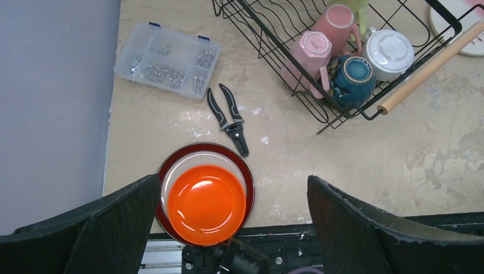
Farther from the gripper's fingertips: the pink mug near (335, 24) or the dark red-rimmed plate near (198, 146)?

The pink mug.

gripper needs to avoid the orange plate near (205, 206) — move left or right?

Right.

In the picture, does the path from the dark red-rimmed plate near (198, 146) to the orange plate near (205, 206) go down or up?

Down.

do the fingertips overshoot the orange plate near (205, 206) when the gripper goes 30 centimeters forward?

Yes.

